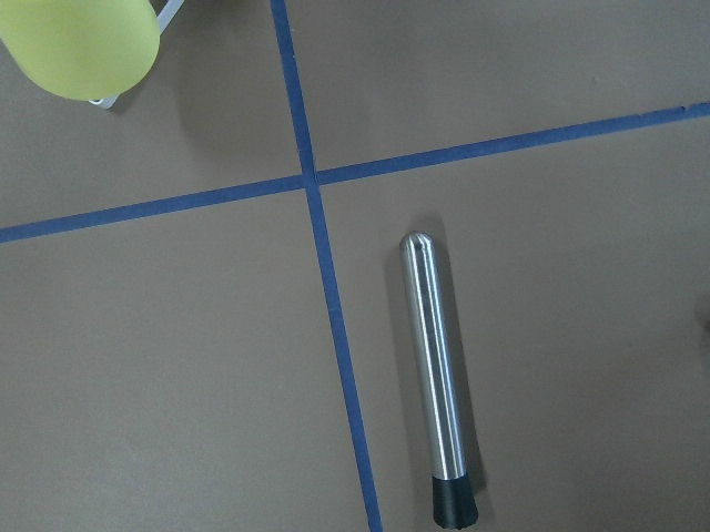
Prompt: What depth does the camera see the spot at pixel (151, 283) at? Answer in centimeters. Digits only.
Response: 36.5

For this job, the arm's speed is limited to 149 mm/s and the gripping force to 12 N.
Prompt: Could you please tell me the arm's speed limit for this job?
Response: 149 mm/s

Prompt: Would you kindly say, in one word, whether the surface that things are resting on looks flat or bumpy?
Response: Flat

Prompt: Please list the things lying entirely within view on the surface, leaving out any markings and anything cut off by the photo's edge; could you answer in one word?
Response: Rod

Prompt: Determine whether the steel muddler at (438, 388) is positioned at a distance of less than 85 centimetres from the camera.
Response: Yes

Prompt: For this image, determine the depth of the spot at pixel (672, 335). Answer in centimeters. Digits only.
Response: 37.3

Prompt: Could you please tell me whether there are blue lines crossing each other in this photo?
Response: Yes, there are.

